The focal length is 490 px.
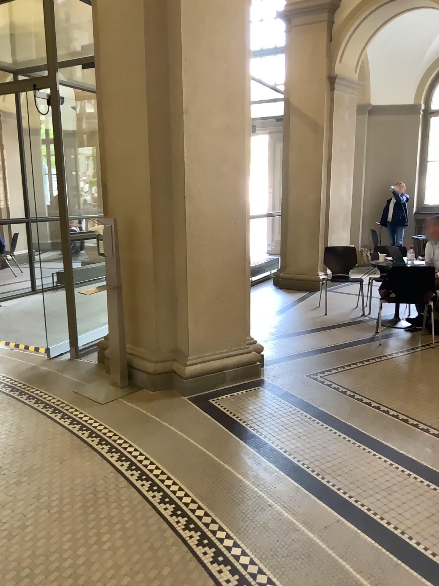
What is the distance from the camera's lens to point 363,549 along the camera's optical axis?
6.94ft

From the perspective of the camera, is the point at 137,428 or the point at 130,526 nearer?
the point at 130,526

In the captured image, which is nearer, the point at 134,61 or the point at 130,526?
the point at 130,526

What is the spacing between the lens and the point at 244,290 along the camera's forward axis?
3.98m

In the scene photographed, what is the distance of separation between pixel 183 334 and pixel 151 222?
90 cm

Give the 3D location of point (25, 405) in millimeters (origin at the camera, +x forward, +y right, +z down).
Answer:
(3586, -1438, 838)

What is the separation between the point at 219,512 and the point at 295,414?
119 centimetres

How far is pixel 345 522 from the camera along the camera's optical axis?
229 centimetres

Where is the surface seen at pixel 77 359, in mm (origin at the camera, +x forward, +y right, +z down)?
(4570, -1339, 639)

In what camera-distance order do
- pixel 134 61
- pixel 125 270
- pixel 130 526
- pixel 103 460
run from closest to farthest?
pixel 130 526 < pixel 103 460 < pixel 134 61 < pixel 125 270

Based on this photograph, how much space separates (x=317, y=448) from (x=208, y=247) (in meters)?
1.65

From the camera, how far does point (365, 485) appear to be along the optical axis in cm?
257

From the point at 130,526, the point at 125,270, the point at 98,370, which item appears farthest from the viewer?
the point at 98,370

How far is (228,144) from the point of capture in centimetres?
364

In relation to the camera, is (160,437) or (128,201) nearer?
(160,437)

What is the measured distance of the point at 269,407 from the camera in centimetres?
351

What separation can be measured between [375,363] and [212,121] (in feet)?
8.25

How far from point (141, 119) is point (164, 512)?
2.69 metres

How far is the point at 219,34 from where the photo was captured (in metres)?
3.45

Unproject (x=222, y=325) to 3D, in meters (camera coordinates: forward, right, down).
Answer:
(3.92, 0.01, 0.27)

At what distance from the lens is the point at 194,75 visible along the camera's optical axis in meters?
3.44

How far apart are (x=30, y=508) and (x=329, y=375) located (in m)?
2.56

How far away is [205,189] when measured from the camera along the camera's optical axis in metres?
3.63
